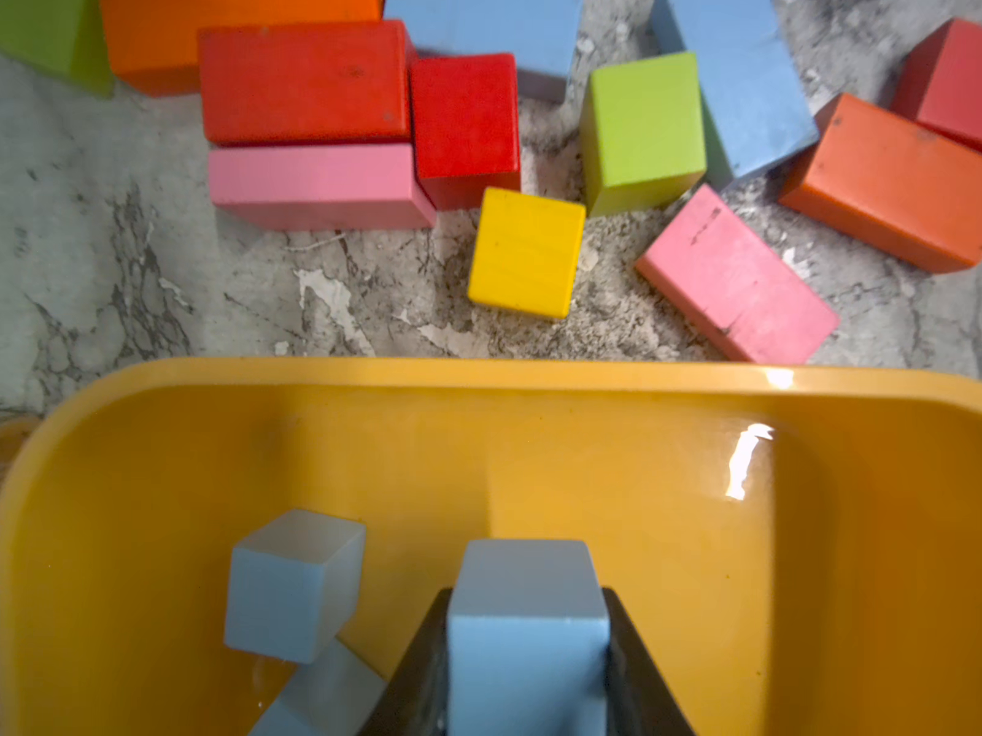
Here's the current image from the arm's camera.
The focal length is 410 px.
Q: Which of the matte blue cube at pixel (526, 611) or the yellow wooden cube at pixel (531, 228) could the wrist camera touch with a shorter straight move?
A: the matte blue cube
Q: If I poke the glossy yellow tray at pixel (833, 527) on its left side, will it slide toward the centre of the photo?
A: no
